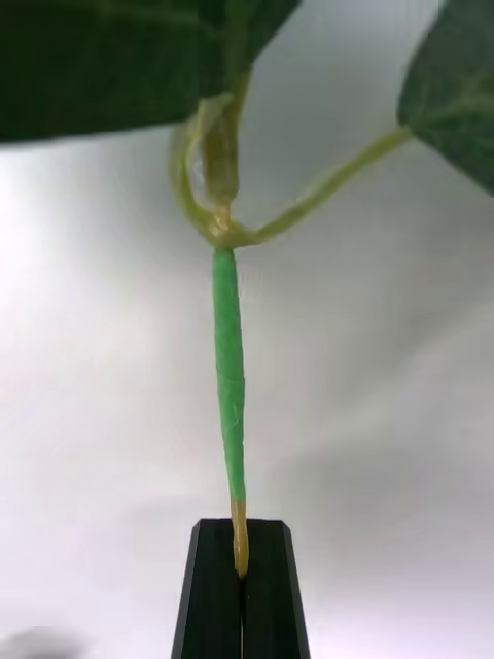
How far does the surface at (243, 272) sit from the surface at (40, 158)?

7.8 centimeters

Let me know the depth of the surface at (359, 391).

15.2 centimeters

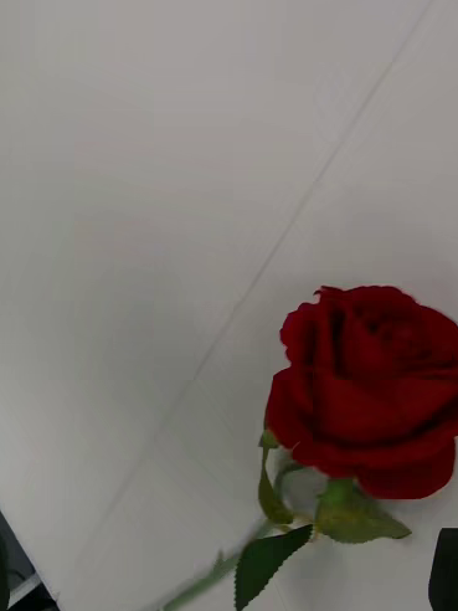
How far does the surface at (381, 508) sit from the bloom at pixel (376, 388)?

9.0 centimeters

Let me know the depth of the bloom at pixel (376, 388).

18.8 centimeters

